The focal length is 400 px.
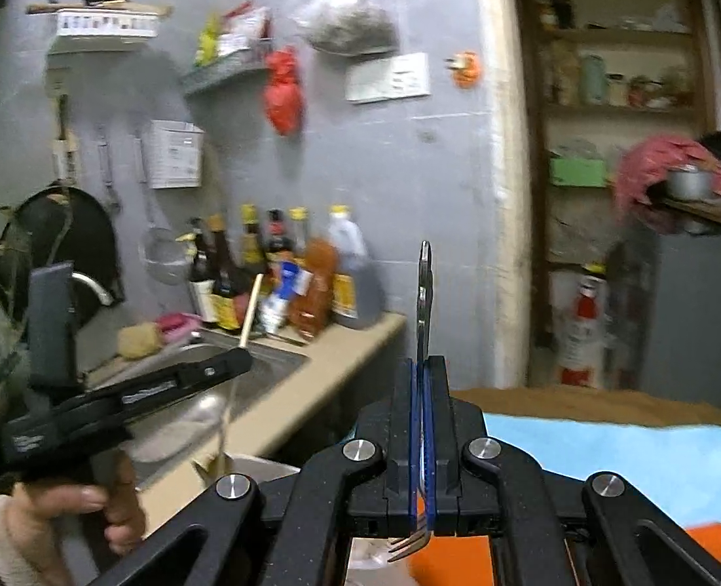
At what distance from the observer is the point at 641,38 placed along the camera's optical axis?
4.142 ft

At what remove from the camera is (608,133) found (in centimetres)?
156.8

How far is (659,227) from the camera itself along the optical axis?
91.2 cm

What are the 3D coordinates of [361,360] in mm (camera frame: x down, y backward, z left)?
(125, -738, 0)

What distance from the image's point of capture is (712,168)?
103.0 centimetres

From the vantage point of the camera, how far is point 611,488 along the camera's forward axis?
2.34 inches

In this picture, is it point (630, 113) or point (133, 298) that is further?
point (630, 113)

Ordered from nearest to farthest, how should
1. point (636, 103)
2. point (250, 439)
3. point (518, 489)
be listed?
point (518, 489) → point (250, 439) → point (636, 103)

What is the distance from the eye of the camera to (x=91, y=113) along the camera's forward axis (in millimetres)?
686

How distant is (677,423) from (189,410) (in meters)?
0.92

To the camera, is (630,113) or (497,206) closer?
(497,206)

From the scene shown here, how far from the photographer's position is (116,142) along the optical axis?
2.494ft

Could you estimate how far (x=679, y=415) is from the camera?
1.277 ft

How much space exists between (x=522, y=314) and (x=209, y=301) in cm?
69.5

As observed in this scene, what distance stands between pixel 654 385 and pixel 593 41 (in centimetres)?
159.7

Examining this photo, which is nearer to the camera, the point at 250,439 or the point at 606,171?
the point at 250,439

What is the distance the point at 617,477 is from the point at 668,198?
1.48 meters

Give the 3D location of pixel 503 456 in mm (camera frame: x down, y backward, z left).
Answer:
(35, -75, -29)

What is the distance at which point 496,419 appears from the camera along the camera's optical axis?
1.620 feet

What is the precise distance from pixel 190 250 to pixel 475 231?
68.0 cm

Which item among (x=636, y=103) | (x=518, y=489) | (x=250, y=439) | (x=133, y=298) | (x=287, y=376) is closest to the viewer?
(x=518, y=489)

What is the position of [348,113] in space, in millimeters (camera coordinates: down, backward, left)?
(-376, -790, 32)

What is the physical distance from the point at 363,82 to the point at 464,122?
0.23m
